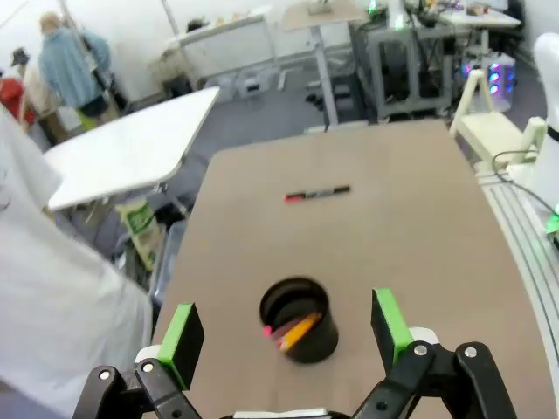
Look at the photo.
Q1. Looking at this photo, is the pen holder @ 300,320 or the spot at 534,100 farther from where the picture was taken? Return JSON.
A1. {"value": "spot at 534,100"}

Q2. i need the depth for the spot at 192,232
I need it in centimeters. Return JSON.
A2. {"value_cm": 62.8}

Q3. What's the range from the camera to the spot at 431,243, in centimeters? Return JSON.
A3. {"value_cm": 47.6}

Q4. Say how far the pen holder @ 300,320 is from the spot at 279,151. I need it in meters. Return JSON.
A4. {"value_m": 0.479}

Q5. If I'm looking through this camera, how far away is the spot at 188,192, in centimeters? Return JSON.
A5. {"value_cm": 231.8}

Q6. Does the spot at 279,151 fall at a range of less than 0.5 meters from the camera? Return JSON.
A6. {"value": false}

